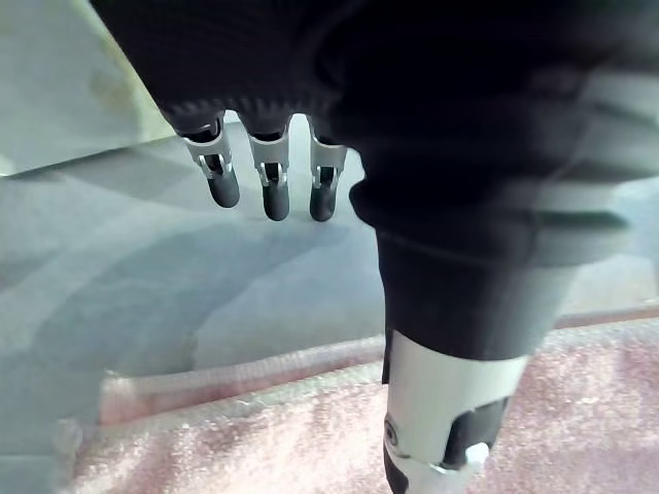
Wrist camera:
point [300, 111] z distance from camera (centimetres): 6.6
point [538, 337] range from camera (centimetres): 6.1
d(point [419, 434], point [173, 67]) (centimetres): 9.4
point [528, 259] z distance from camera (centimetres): 5.1
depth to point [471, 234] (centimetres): 5.0
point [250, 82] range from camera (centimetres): 6.2
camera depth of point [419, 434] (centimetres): 7.0
